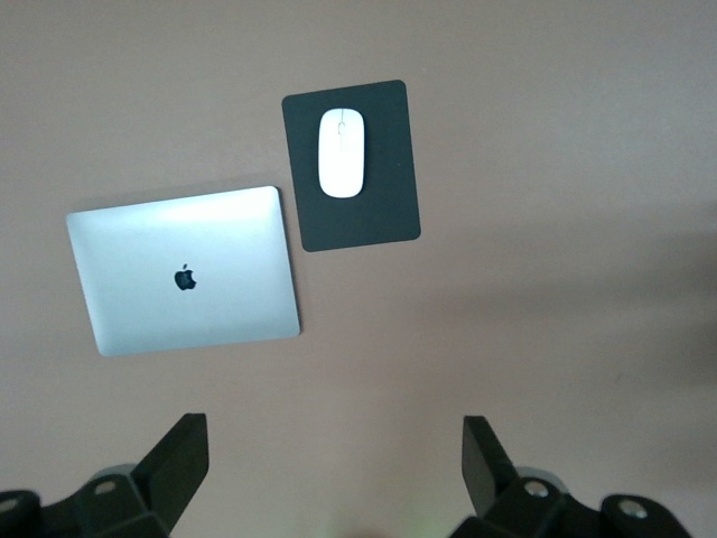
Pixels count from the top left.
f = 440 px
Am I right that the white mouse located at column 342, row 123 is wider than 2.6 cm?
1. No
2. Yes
2
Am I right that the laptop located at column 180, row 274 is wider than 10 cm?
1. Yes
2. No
1
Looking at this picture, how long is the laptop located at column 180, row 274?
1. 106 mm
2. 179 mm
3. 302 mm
3
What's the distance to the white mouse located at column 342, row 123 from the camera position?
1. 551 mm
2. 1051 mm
1
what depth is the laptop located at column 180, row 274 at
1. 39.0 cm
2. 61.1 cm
2
